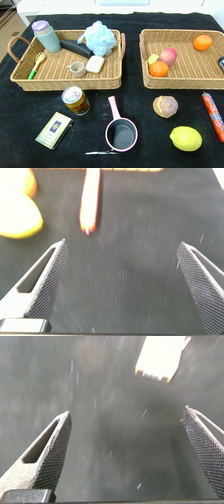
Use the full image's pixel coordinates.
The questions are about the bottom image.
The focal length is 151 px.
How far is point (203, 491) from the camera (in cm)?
18.2
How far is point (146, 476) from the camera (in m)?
0.191
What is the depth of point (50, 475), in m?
0.083
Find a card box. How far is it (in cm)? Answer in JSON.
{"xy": [159, 357], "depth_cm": 25.2}
